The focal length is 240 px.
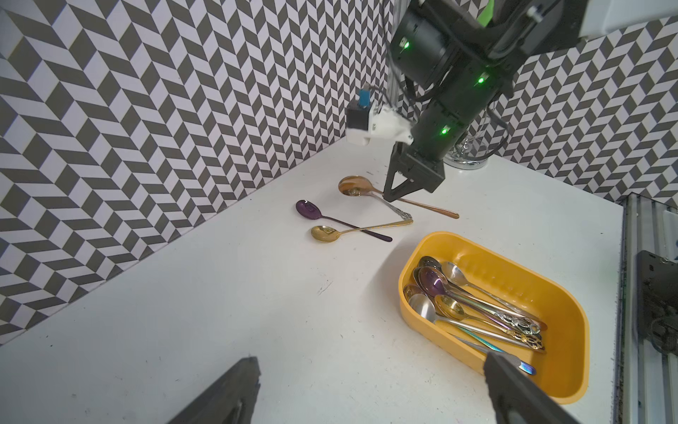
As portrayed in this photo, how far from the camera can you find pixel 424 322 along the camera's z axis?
31.9 centimetres

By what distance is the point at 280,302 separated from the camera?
1.267 ft

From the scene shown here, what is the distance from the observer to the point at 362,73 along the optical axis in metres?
0.69

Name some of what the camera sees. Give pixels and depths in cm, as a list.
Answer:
- yellow storage box (514,280): 37.6 cm

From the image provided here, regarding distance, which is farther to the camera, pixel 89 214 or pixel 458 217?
pixel 458 217

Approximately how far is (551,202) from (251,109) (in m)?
0.70

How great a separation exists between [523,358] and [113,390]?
1.839 feet

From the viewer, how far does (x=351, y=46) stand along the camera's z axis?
61.2 cm

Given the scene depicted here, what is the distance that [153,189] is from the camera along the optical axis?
413 millimetres

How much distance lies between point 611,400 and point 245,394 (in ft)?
1.56

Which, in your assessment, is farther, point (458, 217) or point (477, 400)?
point (458, 217)

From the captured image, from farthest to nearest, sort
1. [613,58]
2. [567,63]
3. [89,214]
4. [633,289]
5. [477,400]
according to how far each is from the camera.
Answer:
[567,63]
[613,58]
[633,289]
[89,214]
[477,400]

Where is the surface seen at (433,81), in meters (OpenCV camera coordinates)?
(0.087, -0.148, 0.262)

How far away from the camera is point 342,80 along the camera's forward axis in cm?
63.8

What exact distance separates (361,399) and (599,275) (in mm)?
477

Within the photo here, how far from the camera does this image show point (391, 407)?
0.30 meters

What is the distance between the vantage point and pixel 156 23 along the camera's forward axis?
329mm

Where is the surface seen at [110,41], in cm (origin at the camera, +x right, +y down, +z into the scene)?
(-31.2, -21.9, 30.4)
